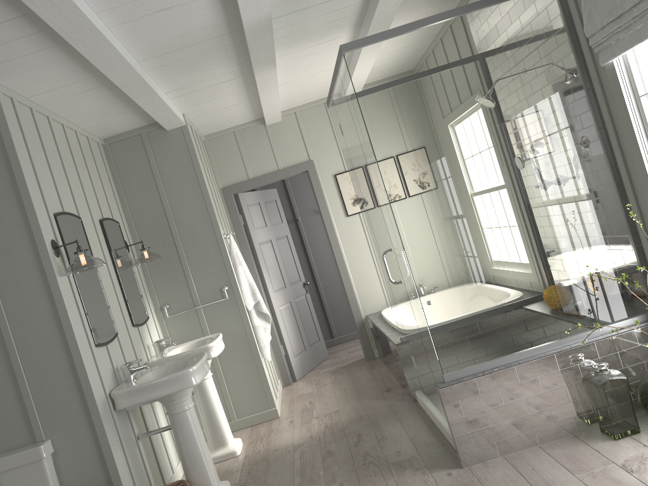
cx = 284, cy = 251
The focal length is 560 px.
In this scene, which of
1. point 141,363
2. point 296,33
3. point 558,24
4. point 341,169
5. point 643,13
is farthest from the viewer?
point 341,169

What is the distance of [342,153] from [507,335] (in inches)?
129

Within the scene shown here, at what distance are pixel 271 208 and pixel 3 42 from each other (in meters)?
3.93

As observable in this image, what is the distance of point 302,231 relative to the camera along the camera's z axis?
7199mm

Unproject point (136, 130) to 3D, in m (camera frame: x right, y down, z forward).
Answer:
(-1.29, -1.06, 4.88)

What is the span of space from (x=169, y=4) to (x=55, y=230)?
144cm

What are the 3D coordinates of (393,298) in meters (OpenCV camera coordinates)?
(0.77, 0.33, 3.94)

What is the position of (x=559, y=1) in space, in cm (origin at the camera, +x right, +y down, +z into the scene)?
(146, -133, 298)

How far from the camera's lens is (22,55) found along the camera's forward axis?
9.57ft

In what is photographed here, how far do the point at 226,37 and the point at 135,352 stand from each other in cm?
226

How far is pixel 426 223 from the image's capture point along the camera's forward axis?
3.02 metres

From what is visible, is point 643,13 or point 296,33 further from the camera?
point 296,33

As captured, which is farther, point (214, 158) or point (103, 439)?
point (214, 158)

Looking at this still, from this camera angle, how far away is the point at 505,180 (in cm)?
301

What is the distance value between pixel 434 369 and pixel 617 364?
3.10ft

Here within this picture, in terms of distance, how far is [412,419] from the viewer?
3.90 meters

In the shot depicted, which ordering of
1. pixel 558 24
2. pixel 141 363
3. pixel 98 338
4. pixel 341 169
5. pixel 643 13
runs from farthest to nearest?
pixel 341 169, pixel 141 363, pixel 98 338, pixel 558 24, pixel 643 13

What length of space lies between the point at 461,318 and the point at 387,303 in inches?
114

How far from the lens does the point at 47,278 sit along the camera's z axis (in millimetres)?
3133

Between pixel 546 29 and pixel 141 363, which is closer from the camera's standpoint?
pixel 546 29

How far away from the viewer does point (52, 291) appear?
10.3 feet

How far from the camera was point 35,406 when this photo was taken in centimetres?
316

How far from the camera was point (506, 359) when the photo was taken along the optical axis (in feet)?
9.86
